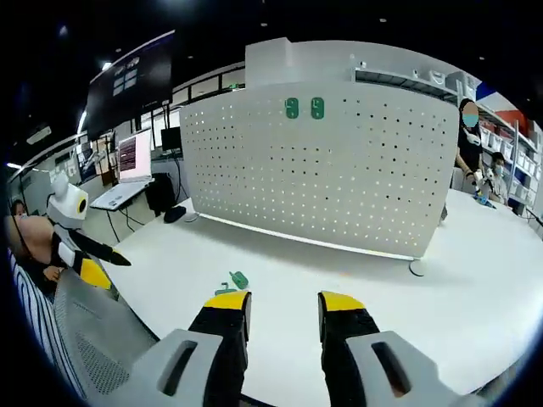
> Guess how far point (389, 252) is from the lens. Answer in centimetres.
36.9 cm.
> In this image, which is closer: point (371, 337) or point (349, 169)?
Point (371, 337).
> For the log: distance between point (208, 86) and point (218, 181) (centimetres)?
439.6 cm.
